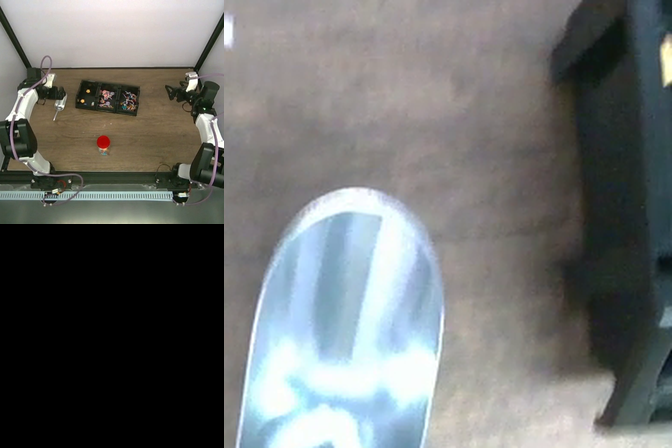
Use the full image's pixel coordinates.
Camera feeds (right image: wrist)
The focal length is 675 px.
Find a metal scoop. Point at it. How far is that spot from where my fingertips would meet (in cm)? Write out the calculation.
Where the fingertips would meet: pixel (453, 446), depth: about 9.5 cm
Metal scoop: pixel (341, 377), depth: about 20.4 cm
Ahead = object depth - fingertip depth = 20.4 - 9.5 = 10.9 cm
Right of the fingertips: about -3.3 cm
Down from the fingertips: about 1.8 cm
Total distance = sqrt(ahead^2 + right^2 + down^2) = sqrt(10.9^2 + (-3.3)^2 + 1.8^2) = 11.5 cm
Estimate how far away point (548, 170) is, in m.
0.282
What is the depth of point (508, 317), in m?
0.268
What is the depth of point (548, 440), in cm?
26.3
